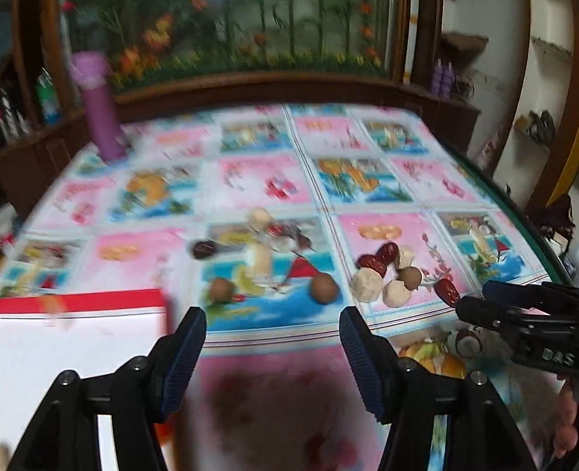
The distance between the camera and the spot at (x=307, y=122) comes out to 19.4 inches.
Measured from the camera, the farther of the spot at (x=188, y=215) and the spot at (x=114, y=174) is the spot at (x=114, y=174).
The spot at (x=283, y=85) has a depth from the camera of 43.3 inches.
